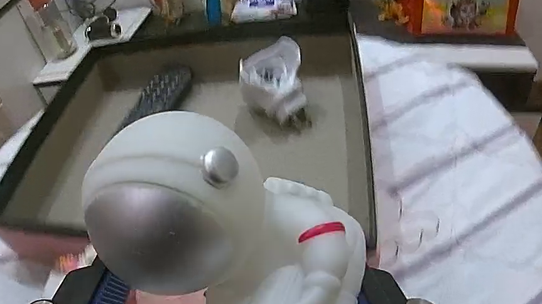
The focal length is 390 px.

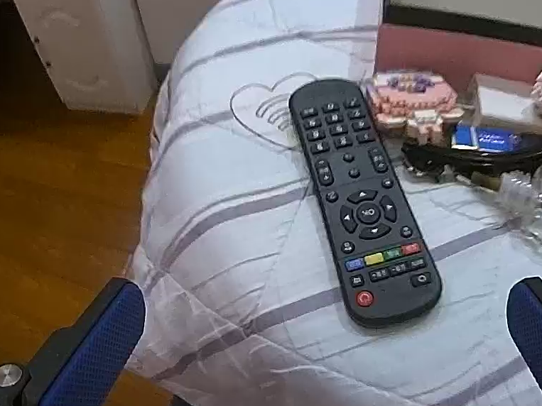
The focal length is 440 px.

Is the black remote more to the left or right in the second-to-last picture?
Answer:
left
